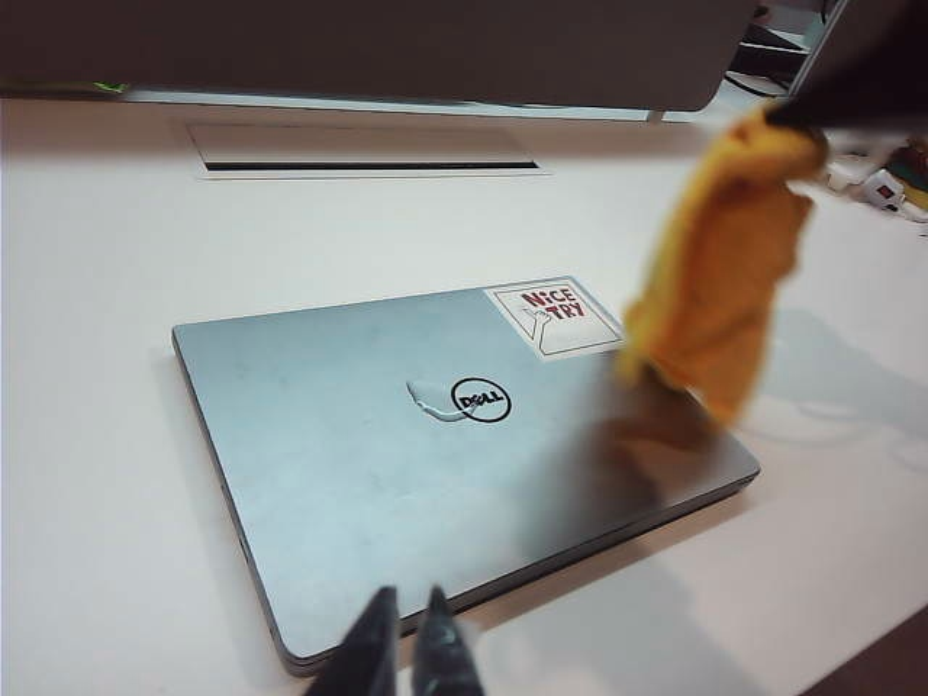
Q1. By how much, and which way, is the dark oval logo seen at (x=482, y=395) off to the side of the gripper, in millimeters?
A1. Right: 10 millimeters

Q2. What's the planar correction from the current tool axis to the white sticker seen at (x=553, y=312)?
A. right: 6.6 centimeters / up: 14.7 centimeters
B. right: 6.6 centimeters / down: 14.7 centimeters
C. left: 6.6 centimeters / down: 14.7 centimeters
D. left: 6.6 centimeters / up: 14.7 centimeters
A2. B. right: 6.6 centimeters / down: 14.7 centimeters

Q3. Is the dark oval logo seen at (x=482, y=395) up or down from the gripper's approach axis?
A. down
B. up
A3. A. down

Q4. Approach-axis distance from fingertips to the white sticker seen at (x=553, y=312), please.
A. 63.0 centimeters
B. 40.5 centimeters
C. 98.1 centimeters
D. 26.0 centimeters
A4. B. 40.5 centimeters

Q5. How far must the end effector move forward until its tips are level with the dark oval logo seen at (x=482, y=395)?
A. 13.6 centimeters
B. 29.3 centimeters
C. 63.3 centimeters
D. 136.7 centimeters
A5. B. 29.3 centimeters

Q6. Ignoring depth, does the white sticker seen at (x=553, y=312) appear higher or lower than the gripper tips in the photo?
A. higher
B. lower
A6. A. higher

